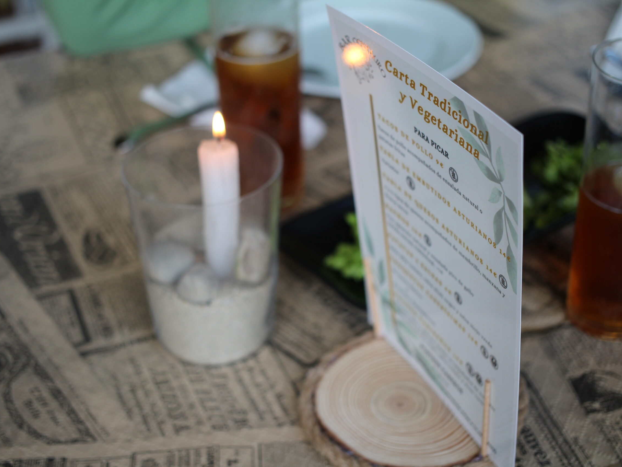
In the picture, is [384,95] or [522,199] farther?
[384,95]

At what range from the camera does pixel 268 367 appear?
21.0 inches

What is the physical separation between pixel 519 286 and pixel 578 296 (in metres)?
0.23

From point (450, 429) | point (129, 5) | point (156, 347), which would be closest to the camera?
point (450, 429)

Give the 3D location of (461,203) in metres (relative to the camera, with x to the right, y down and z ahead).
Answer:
(0.09, -0.02, 0.36)

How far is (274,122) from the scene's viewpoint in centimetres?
67

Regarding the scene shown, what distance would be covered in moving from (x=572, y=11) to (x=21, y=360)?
104 centimetres

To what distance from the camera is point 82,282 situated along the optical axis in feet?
2.06

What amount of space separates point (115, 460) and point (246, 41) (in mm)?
428

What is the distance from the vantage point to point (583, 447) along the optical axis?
1.46 ft

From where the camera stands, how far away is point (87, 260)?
0.65 metres

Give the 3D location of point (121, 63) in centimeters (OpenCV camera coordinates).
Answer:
(-30, -27, 98)

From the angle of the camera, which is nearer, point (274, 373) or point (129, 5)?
point (274, 373)

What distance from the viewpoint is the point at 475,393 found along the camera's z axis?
0.42 m

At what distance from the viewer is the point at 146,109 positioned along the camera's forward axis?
0.88m

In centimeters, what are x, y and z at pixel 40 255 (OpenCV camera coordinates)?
(-29, 2, 65)

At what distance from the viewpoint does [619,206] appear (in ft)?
1.50

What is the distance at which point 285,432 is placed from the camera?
47 centimetres

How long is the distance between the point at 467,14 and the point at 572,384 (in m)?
0.80

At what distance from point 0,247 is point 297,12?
41 centimetres

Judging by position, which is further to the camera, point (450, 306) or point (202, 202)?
point (202, 202)

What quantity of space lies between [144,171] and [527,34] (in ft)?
2.46

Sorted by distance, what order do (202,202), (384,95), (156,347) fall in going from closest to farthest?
(384,95) < (156,347) < (202,202)
